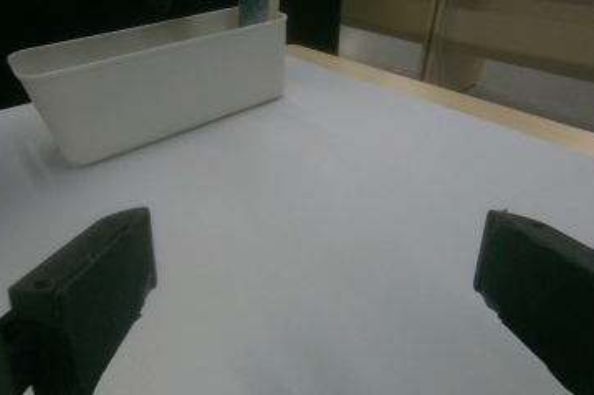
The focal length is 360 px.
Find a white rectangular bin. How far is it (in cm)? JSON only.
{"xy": [128, 86], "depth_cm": 33.6}
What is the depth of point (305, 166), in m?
0.339
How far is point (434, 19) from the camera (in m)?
1.616
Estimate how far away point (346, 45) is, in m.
2.450
